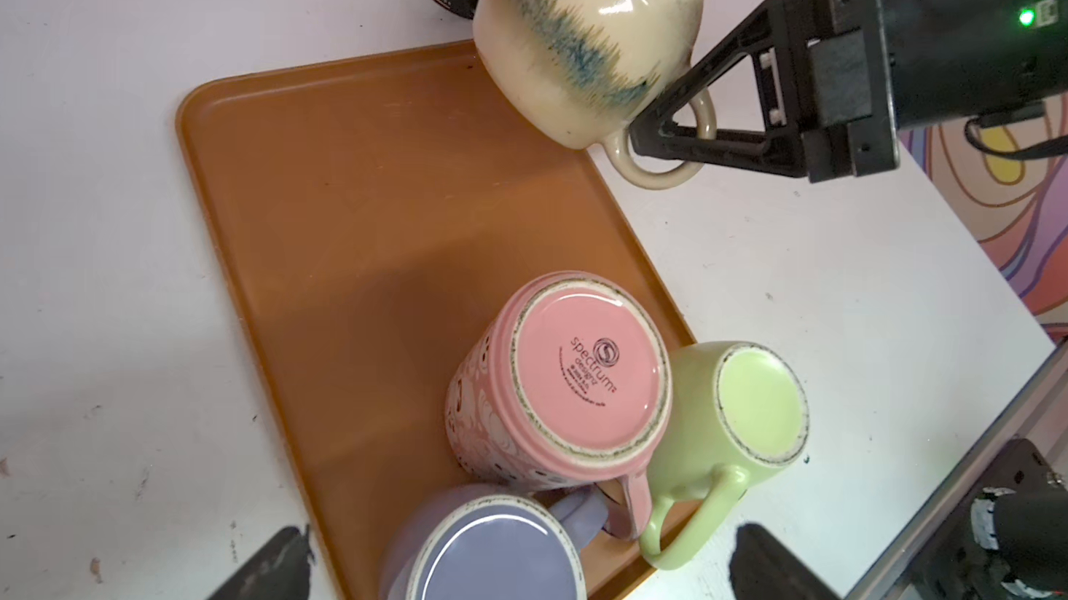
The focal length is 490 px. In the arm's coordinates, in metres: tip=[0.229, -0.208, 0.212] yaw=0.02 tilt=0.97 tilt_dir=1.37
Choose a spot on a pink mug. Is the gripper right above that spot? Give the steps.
Pink mug: pixel (582, 379)
Going straight down, the gripper lands at: (427, 554)
Offset right in the picture ≈ 0.057 m
Offset up in the picture ≈ 0.062 m
Picture right, in the arm's axes = (cos(yaw), sin(yaw)) = (cos(0.02), sin(0.02)) = (1.000, 0.020)
Picture up, in the arm's axes = (-sin(yaw), cos(yaw)) = (-0.020, 1.000)
Move = offset right * picture right + offset up * picture up = 0.057 * (1.000, 0.020) + 0.062 * (-0.020, 1.000) = (0.056, 0.063) m
Target = tip + move = (0.229, -0.208) + (0.056, 0.063) = (0.285, -0.145) m
Distance to move = sqrt(0.056^2 + 0.063^2) = 0.084 m
Lined up (within 0.02 m)? 0.084 >= 0.02, so no
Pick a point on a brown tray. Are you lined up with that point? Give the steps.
Brown tray: pixel (361, 212)
Going straight down, the gripper lands at: (427, 554)
Offset right in the picture ≈ -0.047 m
Offset up in the picture ≈ 0.190 m
Picture right, in the arm's axes = (cos(yaw), sin(yaw)) = (cos(0.02), sin(0.02)) = (1.000, 0.020)
Picture up, in the arm's axes = (-sin(yaw), cos(yaw)) = (-0.020, 1.000)
Move = offset right * picture right + offset up * picture up = -0.047 * (1.000, 0.020) + 0.190 * (-0.020, 1.000) = (-0.051, 0.189) m
Target = tip + move = (0.229, -0.208) + (-0.051, 0.189) = (0.178, -0.019) m
Distance to move = sqrt((-0.051)^2 + 0.189^2) = 0.196 m
Lined up (within 0.02 m)? 0.196 >= 0.02, so no
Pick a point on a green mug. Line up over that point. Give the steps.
Green mug: pixel (755, 402)
Going straight down, the gripper lands at: (427, 554)
Offset right in the picture ≈ 0.152 m
Offset up in the picture ≈ 0.061 m
Picture right, in the arm's axes = (cos(yaw), sin(yaw)) = (cos(0.02), sin(0.02)) = (1.000, 0.020)
Picture up, in the arm's axes = (-sin(yaw), cos(yaw)) = (-0.020, 1.000)
Move = offset right * picture right + offset up * picture up = 0.152 * (1.000, 0.020) + 0.061 * (-0.020, 1.000) = (0.151, 0.064) m
Target = tip + move = (0.229, -0.208) + (0.151, 0.064) = (0.380, -0.144) m
Distance to move = sqrt(0.151^2 + 0.064^2) = 0.164 m
Lined up to begin with (within 0.02 m)? 0.164 >= 0.02, so no
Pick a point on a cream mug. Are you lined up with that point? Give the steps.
Cream mug: pixel (582, 1)
Going straight down, the gripper lands at: (427, 554)
Offset right in the picture ≈ 0.033 m
Offset up in the picture ≈ 0.185 m
Picture right, in the arm's axes = (cos(yaw), sin(yaw)) = (cos(0.02), sin(0.02)) = (1.000, 0.020)
Picture up, in the arm's axes = (-sin(yaw), cos(yaw)) = (-0.020, 1.000)
Move = offset right * picture right + offset up * picture up = 0.033 * (1.000, 0.020) + 0.185 * (-0.020, 1.000) = (0.029, 0.186) m
Target = tip + move = (0.229, -0.208) + (0.029, 0.186) = (0.258, -0.022) m
Distance to move = sqrt(0.029^2 + 0.186^2) = 0.188 m
Lined up (within 0.02 m)? 0.188 >= 0.02, so no
